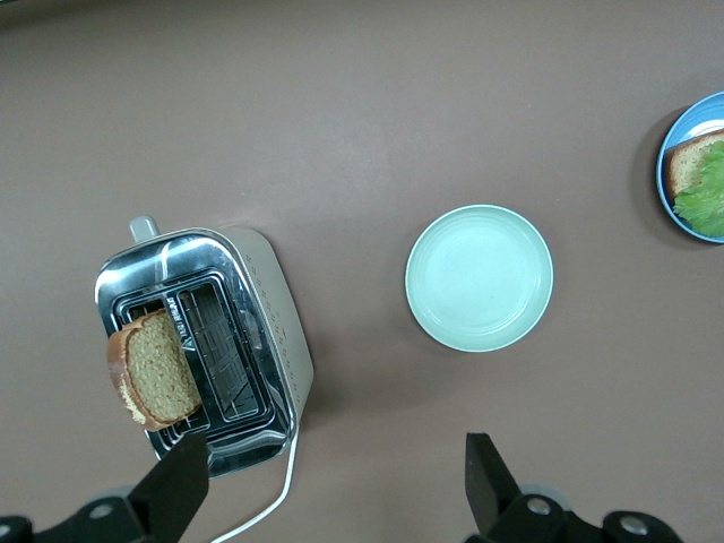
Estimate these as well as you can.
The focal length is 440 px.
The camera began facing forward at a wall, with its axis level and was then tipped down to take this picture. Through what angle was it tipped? approx. 84 deg
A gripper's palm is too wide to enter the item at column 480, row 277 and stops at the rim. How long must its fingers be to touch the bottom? approx. 13 mm
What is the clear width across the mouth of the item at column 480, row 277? approx. 185 mm
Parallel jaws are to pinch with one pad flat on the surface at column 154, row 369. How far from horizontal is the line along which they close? approx. 11 deg
